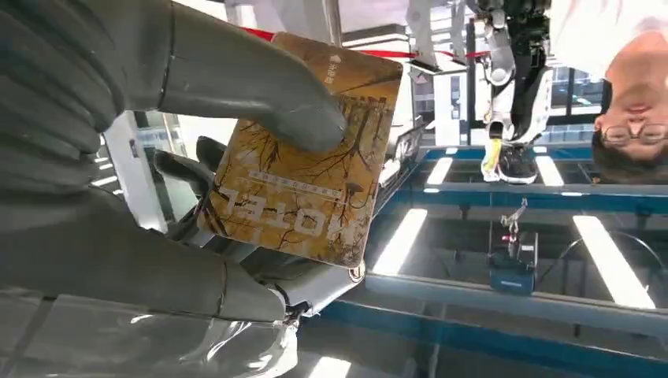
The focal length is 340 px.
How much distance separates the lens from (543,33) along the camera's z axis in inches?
67.58
